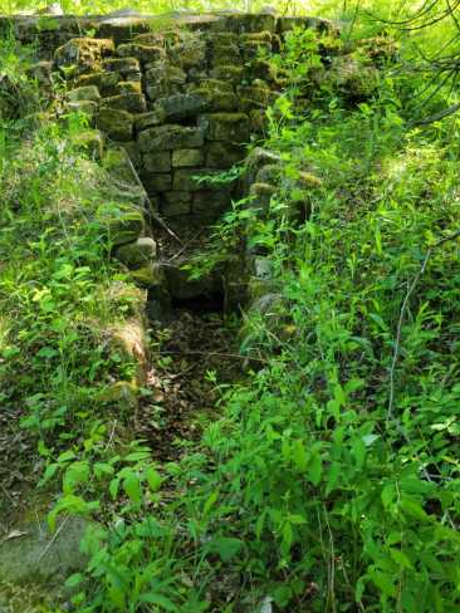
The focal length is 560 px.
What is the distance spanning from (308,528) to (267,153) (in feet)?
10.5

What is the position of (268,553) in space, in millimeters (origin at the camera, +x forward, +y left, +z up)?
(2122, -143, -925)

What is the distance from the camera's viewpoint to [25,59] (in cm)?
544

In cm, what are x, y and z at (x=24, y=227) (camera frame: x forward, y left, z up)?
(386, 144, 55)

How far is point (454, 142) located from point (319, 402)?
238cm

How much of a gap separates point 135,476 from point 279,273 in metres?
1.72

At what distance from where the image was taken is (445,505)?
5.17ft

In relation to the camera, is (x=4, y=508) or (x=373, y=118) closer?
(x=4, y=508)

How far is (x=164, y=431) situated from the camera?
3085mm

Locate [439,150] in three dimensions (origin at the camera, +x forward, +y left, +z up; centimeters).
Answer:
(389, -144, 108)

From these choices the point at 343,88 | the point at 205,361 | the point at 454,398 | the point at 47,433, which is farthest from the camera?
the point at 343,88

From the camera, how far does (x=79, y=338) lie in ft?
10.2

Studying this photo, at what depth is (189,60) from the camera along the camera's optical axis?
5536 millimetres

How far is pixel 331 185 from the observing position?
3.89 metres

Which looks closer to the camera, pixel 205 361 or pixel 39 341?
pixel 39 341

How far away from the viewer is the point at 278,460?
2.03m

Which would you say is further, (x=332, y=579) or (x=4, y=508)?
(x=4, y=508)

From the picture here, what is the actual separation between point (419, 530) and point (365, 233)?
1.95 meters

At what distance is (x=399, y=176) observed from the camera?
3.63m

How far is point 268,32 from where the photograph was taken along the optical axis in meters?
5.66

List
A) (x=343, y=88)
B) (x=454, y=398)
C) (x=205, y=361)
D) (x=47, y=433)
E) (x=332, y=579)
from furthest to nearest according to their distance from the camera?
(x=343, y=88) → (x=205, y=361) → (x=47, y=433) → (x=454, y=398) → (x=332, y=579)

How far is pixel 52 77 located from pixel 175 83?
3.79ft

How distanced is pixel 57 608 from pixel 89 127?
4039 millimetres
